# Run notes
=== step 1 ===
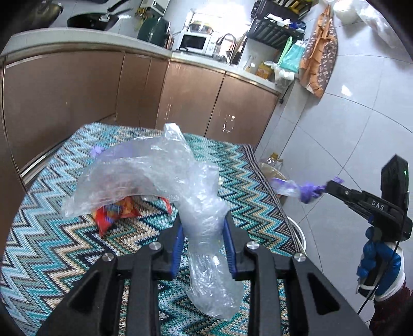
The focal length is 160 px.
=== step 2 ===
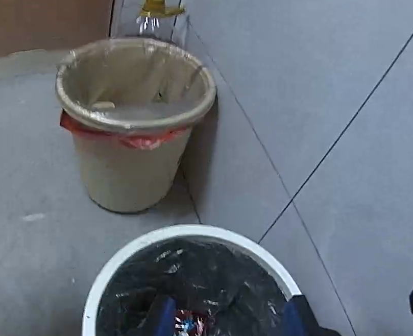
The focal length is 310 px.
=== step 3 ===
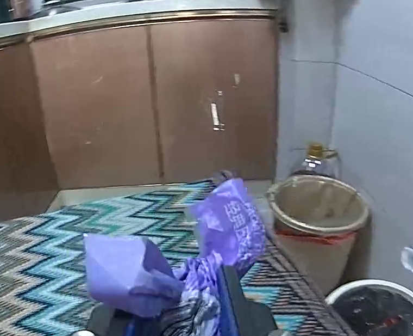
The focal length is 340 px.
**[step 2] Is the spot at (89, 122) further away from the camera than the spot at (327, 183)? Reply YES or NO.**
YES

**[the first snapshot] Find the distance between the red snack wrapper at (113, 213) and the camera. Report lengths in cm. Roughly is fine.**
20 cm

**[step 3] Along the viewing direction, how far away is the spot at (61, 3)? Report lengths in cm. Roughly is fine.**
134 cm

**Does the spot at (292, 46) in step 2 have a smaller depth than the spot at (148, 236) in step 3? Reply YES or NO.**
YES

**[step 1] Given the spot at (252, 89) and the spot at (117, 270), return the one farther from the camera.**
the spot at (252, 89)

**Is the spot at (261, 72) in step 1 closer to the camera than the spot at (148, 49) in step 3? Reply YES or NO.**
NO

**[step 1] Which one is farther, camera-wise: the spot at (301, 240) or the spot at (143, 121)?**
the spot at (143, 121)

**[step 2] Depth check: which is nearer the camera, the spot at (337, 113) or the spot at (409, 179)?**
the spot at (409, 179)

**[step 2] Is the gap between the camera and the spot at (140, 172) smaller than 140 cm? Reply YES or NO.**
YES

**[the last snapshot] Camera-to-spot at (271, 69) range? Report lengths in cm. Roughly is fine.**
117 cm

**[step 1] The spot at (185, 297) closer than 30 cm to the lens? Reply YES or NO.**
YES

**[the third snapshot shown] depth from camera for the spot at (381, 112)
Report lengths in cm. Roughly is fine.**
75 cm

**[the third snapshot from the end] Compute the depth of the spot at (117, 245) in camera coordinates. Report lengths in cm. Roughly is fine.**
19 cm

